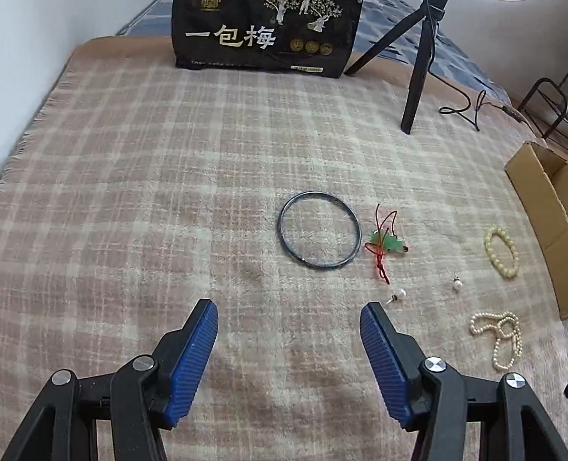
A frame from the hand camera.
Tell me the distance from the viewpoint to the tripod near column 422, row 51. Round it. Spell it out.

Twenty-nine centimetres

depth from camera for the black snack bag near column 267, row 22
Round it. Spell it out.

Twenty-nine centimetres

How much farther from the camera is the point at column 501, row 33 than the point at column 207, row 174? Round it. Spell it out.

Ninety centimetres

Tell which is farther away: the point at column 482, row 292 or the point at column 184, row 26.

The point at column 184, row 26

